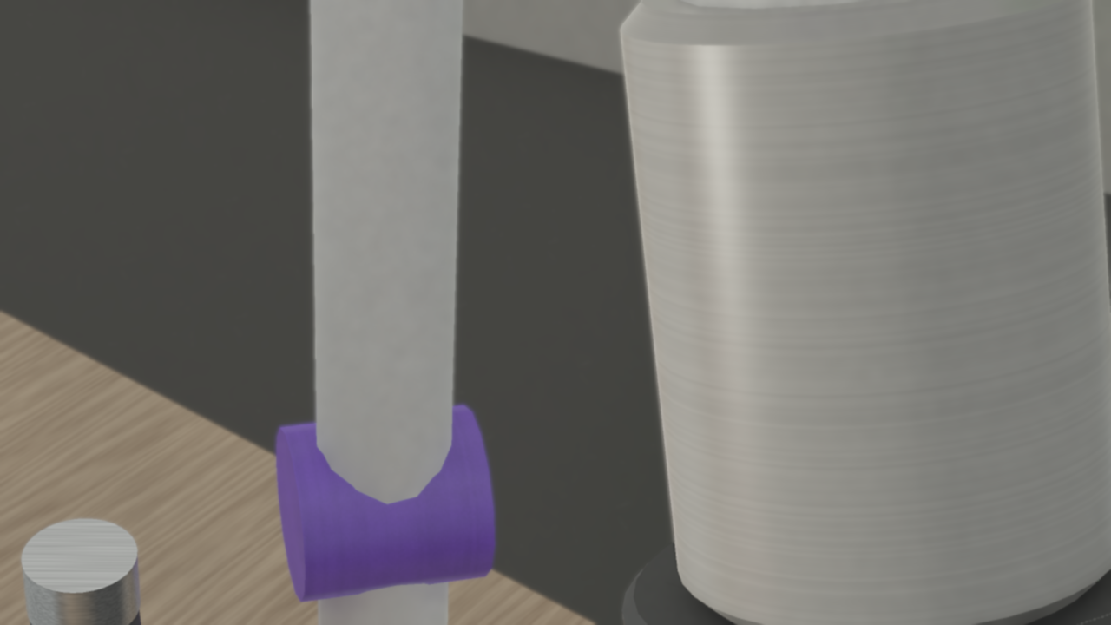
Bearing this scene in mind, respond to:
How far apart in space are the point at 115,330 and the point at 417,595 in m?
1.948

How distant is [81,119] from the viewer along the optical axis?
9.990 feet

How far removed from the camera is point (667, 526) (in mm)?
2440

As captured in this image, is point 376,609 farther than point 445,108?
Yes

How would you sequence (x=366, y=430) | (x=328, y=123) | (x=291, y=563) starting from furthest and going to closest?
1. (x=291, y=563)
2. (x=366, y=430)
3. (x=328, y=123)

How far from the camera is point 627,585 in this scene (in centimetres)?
236.3

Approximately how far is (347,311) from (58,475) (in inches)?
14.22

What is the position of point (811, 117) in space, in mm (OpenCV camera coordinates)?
(29, -22, 276)

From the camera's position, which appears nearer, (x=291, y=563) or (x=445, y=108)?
(x=445, y=108)

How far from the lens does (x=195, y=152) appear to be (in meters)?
2.992

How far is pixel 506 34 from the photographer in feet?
10.640

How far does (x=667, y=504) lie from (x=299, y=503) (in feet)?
5.696

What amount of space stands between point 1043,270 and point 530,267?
2530 millimetres

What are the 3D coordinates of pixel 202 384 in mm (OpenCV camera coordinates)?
(-374, 77, 2601)

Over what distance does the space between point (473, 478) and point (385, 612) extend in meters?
0.056

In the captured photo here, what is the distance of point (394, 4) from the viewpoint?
0.655 meters

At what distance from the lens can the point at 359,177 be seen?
0.686 meters

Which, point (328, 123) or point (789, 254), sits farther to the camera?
point (328, 123)

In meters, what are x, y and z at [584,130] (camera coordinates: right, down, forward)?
(0.036, -0.228, 3.075)

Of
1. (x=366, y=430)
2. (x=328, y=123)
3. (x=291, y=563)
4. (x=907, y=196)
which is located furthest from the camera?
(x=291, y=563)

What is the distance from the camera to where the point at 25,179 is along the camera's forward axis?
2.924 m

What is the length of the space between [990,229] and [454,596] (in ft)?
2.360

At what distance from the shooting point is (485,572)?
77.8 centimetres
